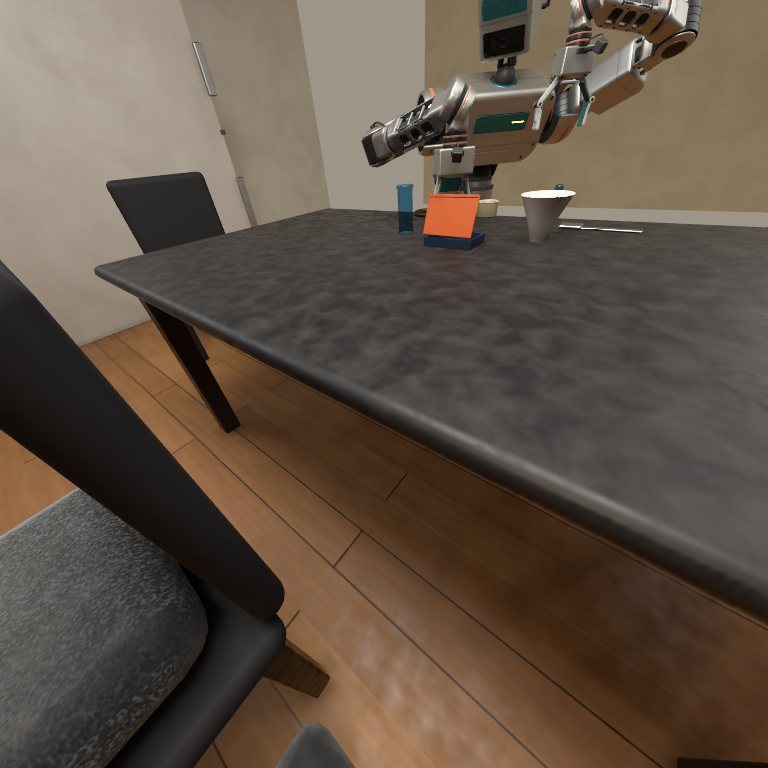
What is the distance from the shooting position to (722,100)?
330.3 centimetres

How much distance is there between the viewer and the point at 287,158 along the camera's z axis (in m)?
3.592

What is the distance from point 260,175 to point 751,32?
5402mm

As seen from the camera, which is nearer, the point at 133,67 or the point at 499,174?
the point at 133,67

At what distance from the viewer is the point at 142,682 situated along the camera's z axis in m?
0.290

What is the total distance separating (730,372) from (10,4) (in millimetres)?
3174

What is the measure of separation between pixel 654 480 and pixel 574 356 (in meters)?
0.168

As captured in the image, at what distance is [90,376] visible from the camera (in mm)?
168

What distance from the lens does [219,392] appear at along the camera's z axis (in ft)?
3.966

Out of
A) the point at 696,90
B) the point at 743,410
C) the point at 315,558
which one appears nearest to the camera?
the point at 743,410

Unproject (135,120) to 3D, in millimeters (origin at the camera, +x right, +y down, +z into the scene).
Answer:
(-1658, -1758, 1933)

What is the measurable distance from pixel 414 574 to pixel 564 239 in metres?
0.984

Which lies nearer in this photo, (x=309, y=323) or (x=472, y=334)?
(x=472, y=334)

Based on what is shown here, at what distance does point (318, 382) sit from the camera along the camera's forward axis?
365mm

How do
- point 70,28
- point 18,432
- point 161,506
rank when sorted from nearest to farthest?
1. point 18,432
2. point 161,506
3. point 70,28

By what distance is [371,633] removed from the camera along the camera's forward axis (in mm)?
736

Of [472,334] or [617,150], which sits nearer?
[472,334]

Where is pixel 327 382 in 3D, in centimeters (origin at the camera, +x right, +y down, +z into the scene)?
(-6.9, -0.2, 35.6)

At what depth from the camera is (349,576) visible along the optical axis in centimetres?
83.8

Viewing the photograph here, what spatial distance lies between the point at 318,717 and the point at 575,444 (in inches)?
32.88

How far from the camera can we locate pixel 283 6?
303.9 cm

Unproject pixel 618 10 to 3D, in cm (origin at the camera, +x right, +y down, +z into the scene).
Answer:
(64.8, -103.2, 80.1)

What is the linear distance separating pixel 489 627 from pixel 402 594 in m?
0.227
